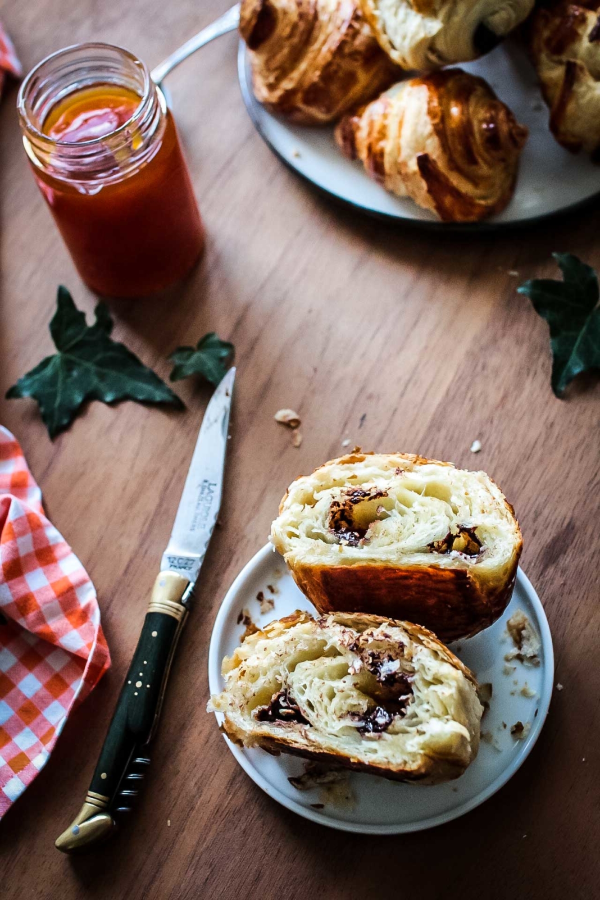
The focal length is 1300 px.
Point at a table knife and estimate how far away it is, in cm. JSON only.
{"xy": [155, 638], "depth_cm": 51.1}
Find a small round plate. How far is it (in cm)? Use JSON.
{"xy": [373, 790], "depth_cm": 48.1}
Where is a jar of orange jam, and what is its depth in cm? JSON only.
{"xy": [110, 169], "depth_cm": 53.3}
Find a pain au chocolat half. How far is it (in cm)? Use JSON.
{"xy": [354, 698], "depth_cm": 45.2}
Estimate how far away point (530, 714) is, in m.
0.487
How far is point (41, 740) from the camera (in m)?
0.509
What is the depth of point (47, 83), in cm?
54.8
